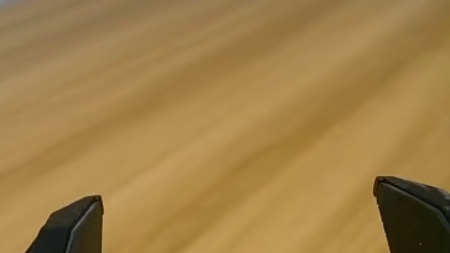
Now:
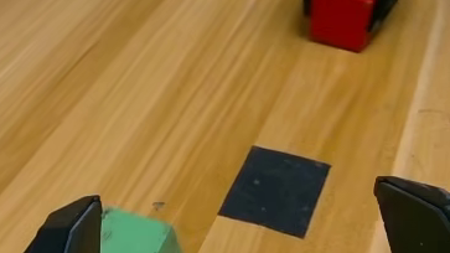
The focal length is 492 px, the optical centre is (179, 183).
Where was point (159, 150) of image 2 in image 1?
[343, 248]
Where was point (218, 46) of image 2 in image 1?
[413, 159]
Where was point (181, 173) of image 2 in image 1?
out of view
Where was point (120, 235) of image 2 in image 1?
out of view
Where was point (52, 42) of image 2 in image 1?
[242, 129]
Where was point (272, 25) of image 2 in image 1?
out of view
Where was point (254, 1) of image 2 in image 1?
out of view
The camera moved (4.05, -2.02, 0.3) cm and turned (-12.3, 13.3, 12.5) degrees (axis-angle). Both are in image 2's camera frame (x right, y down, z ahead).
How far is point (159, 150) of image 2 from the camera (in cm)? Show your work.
In image 1: (343, 248)
Lens distortion: small
With the camera's turn undone = (343, 248) rotated by (12.3, -13.3, -12.5) degrees = (222, 118)
Parallax in x = 222 - 159 = 63 px
Pixels from centre = 222 - 179 = 43 px
Depth = (focal length × move right - pixels from centre × move ahead) / parallax = (492 × 4.05 - 43 × 0.3) / 63 = (1992.6 - 12.9) / 63 = 1979.7 / 63 = 31.4 cm
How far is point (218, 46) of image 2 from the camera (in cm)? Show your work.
In image 1: (413, 159)
Lens distortion: small
With the camera's turn undone = (413, 159) rotated by (12.3, -13.3, -12.5) degrees = (271, 20)
Parallax in x = 271 - 218 = 53 px
Pixels from centre = 271 - 179 = 92 px
Depth = (focal length × move right - pixels from centre × move ahead) / parallax = (492 × 4.05 - 92 × 0.3) / 53 = (1992.6 - 27.6) / 53 = 1965 / 53 = 37.1 cm
